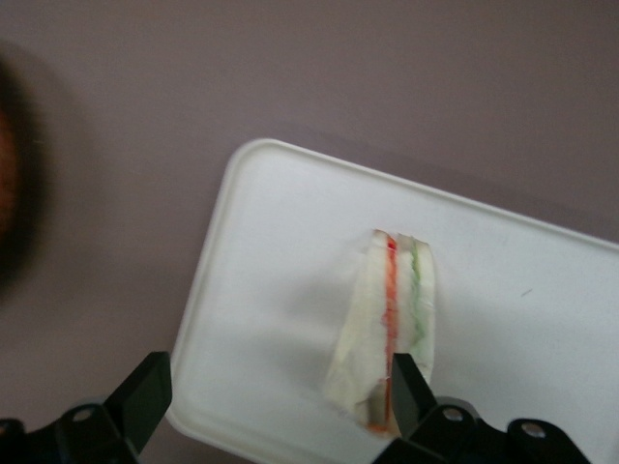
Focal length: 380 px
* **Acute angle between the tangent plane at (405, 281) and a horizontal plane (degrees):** 5
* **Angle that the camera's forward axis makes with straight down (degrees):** 7
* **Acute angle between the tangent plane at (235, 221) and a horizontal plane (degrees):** 6
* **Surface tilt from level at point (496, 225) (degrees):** 0
